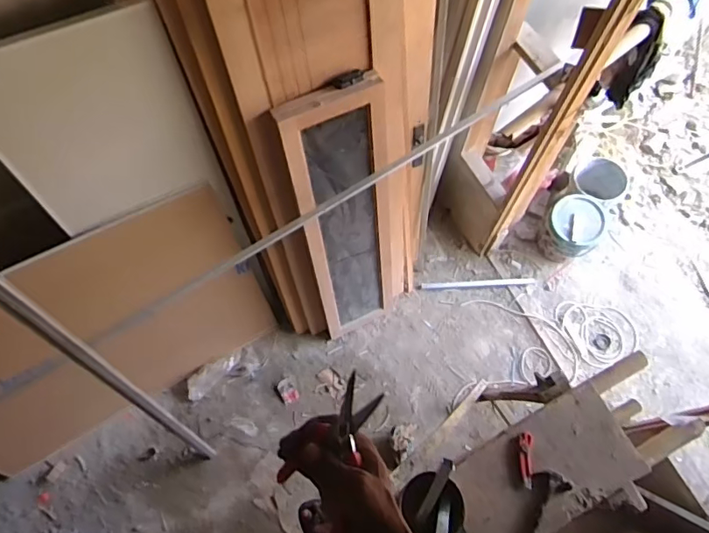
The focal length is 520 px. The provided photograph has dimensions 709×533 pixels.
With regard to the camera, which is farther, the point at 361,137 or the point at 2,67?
the point at 361,137

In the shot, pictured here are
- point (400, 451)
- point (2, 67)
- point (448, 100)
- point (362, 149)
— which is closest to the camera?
point (2, 67)

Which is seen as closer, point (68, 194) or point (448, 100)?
point (68, 194)

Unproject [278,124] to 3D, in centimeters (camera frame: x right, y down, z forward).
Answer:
(-25.7, -48.0, 176.3)

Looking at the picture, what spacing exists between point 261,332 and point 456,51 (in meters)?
1.71

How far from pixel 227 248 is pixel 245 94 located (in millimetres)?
826

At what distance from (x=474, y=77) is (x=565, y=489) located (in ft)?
5.53

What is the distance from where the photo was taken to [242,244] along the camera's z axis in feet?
7.54

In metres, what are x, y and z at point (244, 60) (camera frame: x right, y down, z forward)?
(-0.340, -0.638, 1.607)

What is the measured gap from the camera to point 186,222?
2.16m

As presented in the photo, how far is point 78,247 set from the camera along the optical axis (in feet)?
6.81

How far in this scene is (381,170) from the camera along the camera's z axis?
6.831 ft

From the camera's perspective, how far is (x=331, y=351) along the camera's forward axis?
295.4 cm

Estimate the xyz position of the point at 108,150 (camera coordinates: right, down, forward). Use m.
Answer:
(-0.864, -0.407, 1.822)

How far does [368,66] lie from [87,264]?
1380 millimetres

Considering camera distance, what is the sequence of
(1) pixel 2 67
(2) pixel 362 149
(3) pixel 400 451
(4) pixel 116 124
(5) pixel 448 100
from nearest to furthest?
(1) pixel 2 67 < (4) pixel 116 124 < (2) pixel 362 149 < (5) pixel 448 100 < (3) pixel 400 451

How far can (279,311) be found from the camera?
2.82 metres

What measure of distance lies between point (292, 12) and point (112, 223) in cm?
107.6

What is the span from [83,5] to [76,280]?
3.687ft

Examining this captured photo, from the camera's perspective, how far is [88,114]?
170.6 centimetres

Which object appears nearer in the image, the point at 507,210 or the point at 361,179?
the point at 361,179

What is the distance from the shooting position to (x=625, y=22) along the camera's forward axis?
160.0 cm

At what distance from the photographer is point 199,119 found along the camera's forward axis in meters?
1.83
